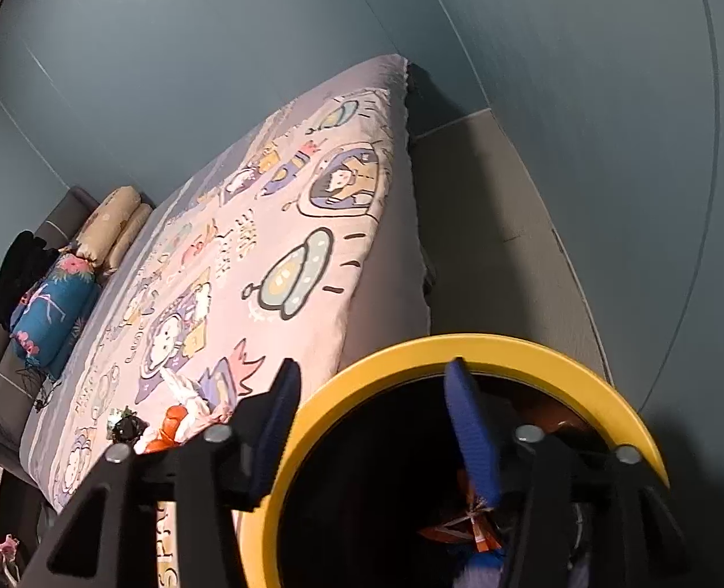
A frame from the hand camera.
nearer the camera, point 458,102 or point 645,393 ... point 645,393
depth of point 542,96 (inches) ... 17.7
point 224,309 z distance from camera (inches) ... 22.3
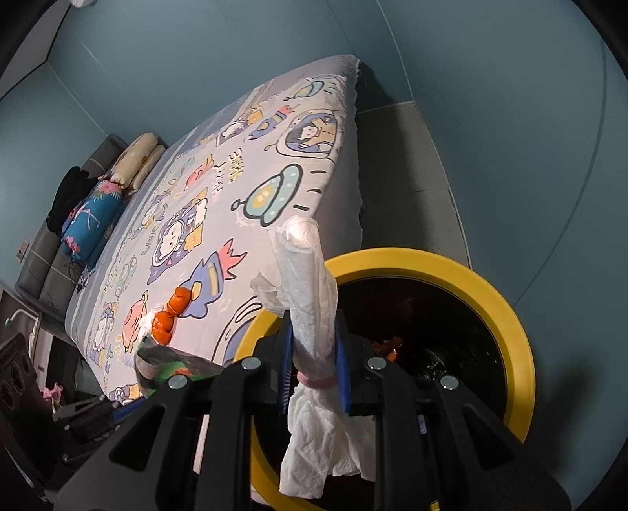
nearer the camera, point 245,323 or point 110,297 ... point 245,323
depth of point 214,236 (inches) ... 19.4
point 131,133 z distance from camera (inches) ... 65.0
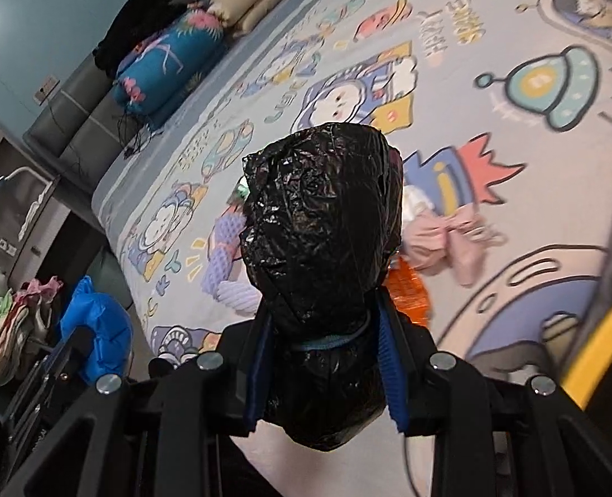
nearer the camera, point 160,258 or point 194,380 ... point 194,380
depth of point 259,164 (inches) ... 4.5
point 42,106 z distance from camera (inches) ... 59.9
